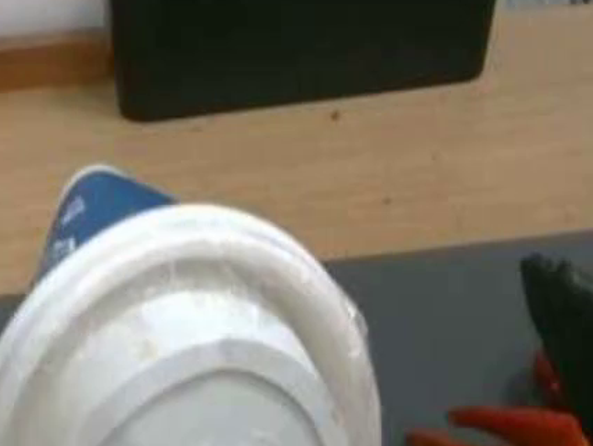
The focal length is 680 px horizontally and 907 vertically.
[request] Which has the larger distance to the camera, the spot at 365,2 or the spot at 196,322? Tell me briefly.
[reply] The spot at 365,2 is the more distant one.
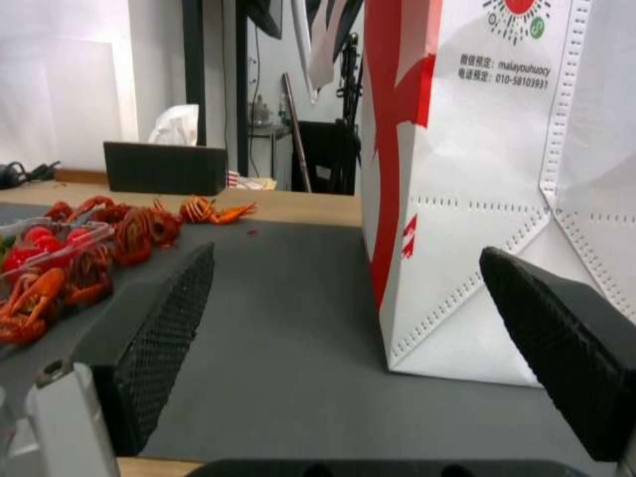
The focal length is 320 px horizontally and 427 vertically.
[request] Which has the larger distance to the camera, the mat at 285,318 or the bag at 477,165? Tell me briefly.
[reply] The mat is the more distant one.
